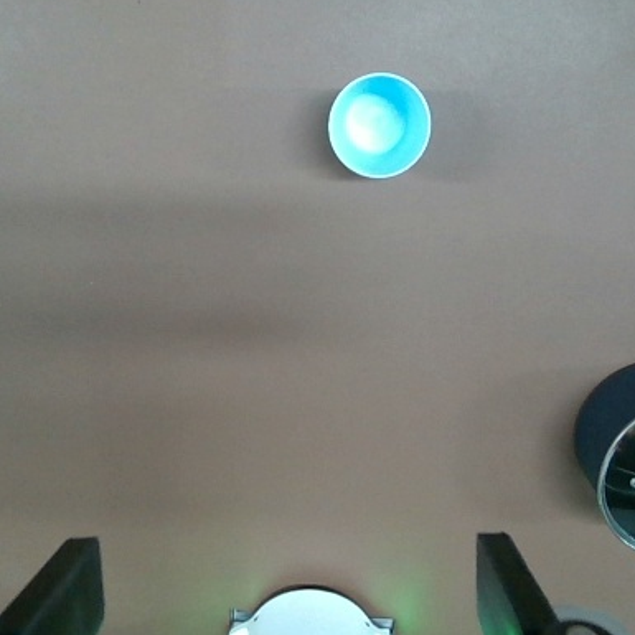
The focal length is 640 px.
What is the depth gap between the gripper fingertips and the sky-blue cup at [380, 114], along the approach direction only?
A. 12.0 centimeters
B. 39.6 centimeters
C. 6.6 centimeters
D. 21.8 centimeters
B
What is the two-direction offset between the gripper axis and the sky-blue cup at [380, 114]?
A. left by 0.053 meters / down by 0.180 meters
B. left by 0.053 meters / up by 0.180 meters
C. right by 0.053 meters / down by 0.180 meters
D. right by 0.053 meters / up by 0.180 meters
D
